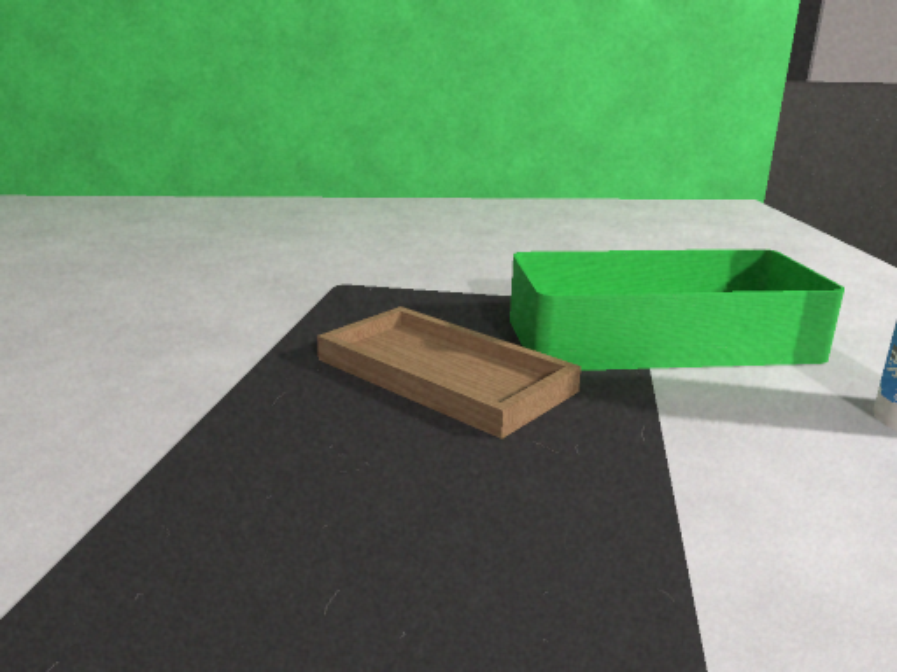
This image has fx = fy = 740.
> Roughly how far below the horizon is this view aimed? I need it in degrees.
About 22 degrees.
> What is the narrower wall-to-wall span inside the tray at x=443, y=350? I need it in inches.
About 2.5 inches.
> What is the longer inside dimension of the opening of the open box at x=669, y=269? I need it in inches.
About 7.9 inches.
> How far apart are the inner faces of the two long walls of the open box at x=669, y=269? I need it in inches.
About 3.8 inches.
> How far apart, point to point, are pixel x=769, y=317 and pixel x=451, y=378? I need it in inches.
About 8.4 inches.
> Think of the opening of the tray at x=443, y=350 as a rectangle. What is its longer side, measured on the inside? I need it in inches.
About 5.5 inches.
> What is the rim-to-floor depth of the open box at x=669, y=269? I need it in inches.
About 1.9 inches.
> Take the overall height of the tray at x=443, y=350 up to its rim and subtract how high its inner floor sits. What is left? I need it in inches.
About 0.4 inches.
